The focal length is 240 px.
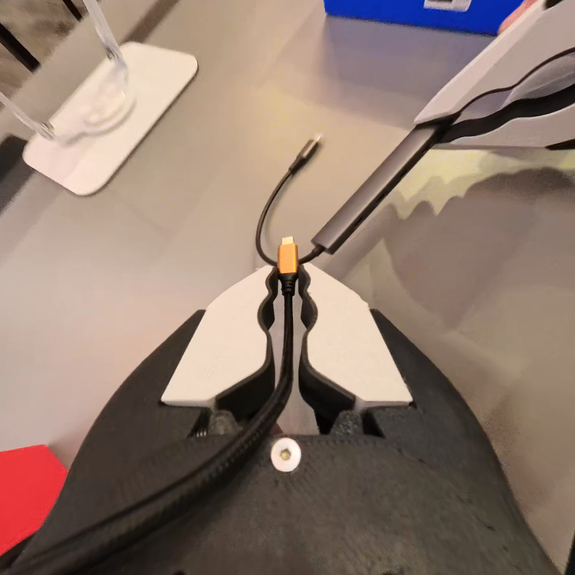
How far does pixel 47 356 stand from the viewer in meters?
0.223

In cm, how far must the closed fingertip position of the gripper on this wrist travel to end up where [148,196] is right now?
20.7

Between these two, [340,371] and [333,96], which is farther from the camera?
[333,96]

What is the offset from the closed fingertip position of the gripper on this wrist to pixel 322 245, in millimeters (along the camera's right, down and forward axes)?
(21, -16, 7)

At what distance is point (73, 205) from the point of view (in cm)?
27.8

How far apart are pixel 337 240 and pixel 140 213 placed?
220 mm

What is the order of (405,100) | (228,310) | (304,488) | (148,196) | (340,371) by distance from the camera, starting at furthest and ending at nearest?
(148,196)
(405,100)
(228,310)
(340,371)
(304,488)

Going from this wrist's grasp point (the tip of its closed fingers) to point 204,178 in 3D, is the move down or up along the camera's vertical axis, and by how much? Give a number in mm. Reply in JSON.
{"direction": "up", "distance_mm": 102}

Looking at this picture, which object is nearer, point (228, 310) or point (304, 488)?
point (304, 488)

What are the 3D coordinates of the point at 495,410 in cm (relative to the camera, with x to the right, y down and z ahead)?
(12.5, 7.4, 14.5)

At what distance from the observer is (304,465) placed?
48mm

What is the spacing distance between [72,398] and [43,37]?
3.418 m

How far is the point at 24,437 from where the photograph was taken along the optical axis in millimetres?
204

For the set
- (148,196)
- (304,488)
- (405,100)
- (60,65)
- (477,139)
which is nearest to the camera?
(304,488)

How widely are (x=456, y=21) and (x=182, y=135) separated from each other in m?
0.296

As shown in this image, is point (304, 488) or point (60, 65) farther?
point (60, 65)

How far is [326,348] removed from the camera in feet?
0.254

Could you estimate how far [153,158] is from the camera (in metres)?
0.274

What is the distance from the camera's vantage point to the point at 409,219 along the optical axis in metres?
0.192

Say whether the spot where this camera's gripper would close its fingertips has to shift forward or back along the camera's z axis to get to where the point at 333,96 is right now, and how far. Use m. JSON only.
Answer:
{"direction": "forward", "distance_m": 0.103}

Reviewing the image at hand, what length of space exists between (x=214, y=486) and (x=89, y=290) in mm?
265

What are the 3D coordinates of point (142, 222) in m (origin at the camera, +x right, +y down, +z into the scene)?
(-0.150, -0.067, 0.249)

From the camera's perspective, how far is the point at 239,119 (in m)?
0.264

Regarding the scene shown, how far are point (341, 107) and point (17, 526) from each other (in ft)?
1.277

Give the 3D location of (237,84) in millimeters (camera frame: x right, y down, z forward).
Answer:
(-58, -238, 283)

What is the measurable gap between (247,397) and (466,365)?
0.154m

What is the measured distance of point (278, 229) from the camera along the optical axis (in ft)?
0.701
